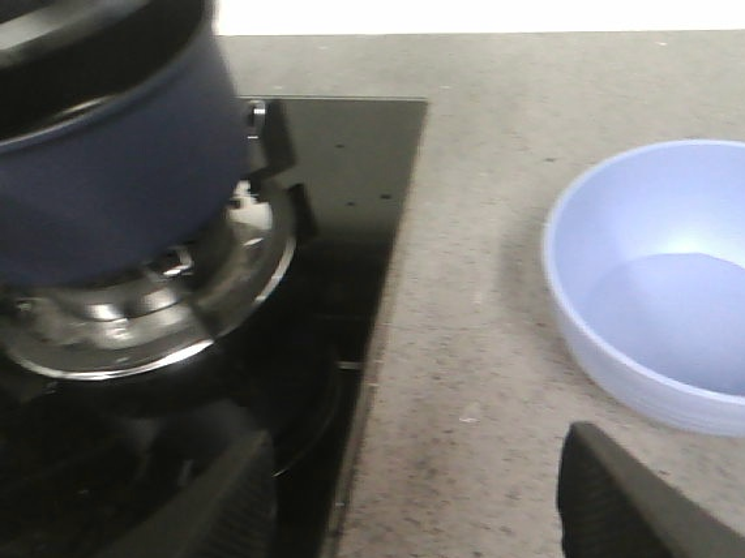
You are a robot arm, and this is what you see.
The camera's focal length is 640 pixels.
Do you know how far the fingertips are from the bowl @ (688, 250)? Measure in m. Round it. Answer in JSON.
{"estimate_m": 0.28}
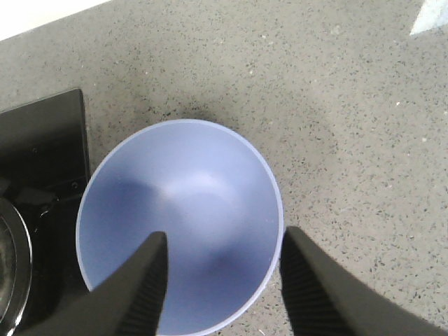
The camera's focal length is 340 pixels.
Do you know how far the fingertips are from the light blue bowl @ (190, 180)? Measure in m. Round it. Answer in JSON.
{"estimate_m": 0.20}
